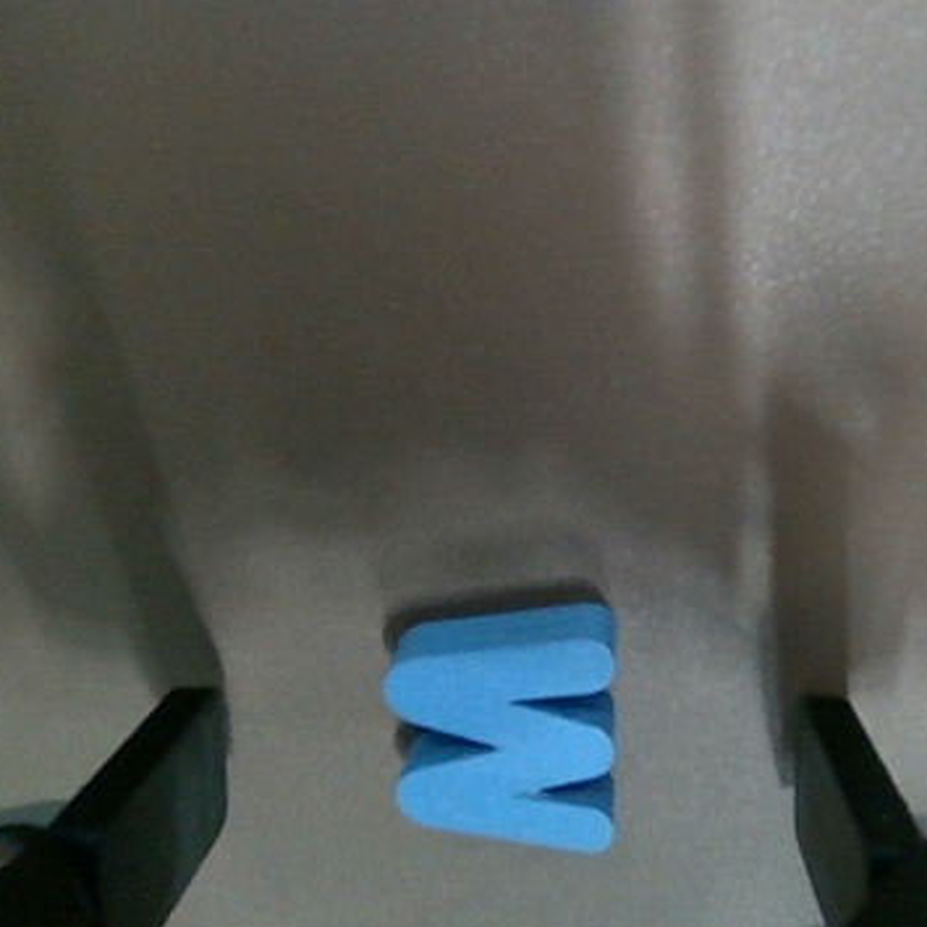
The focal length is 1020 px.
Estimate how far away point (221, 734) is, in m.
0.150
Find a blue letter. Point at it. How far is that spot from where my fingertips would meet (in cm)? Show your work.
Where the fingertips would meet: at (512, 750), depth ~ 16.4 cm
Blue letter: at (501, 726), depth ~ 14.0 cm
Ahead = object depth - fingertip depth = 14.0 - 16.4 = -2.4 cm
Right of the fingertips ~ 0.0 cm
Down from the fingertips ~ -1.3 cm
Total distance = sqrt(ahead**2 + right**2 + down**2) = sqrt((-2.4)**2 + 0.0**2 + (-1.3)**2) = 2.7 cm
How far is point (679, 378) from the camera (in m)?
0.124
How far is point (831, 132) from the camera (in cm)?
11.2
